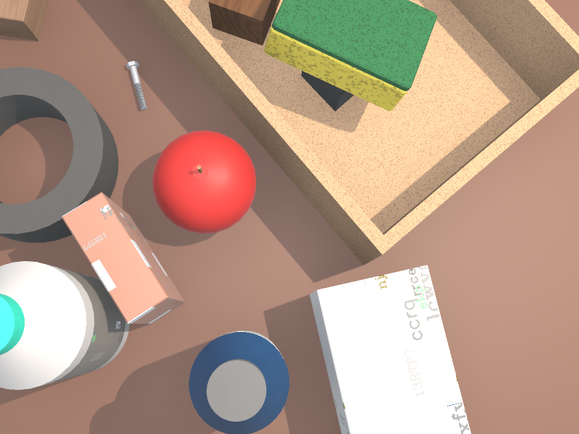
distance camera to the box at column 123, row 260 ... 382 mm
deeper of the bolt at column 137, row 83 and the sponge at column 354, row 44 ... the bolt
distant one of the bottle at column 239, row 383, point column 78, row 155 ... point column 78, row 155
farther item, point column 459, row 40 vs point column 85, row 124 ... point column 459, row 40
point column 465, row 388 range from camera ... 466 mm
